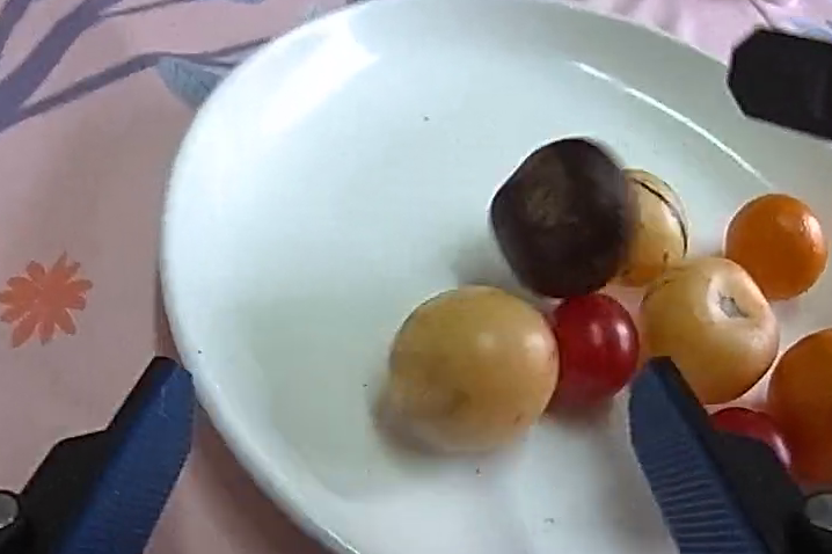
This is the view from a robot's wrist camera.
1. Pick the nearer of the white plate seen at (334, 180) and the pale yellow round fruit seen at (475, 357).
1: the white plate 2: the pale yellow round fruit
2
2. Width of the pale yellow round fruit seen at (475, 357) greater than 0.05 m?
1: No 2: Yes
1
